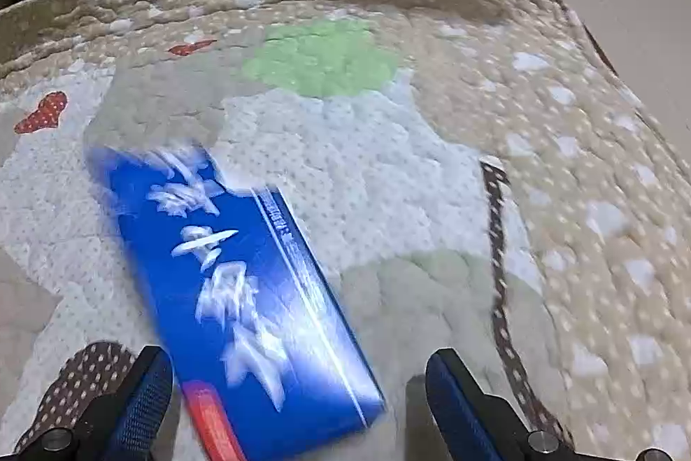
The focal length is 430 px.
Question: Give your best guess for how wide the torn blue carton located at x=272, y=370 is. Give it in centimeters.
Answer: approx. 6.0 centimeters

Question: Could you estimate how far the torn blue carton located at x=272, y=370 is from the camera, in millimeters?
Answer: approx. 133 millimeters

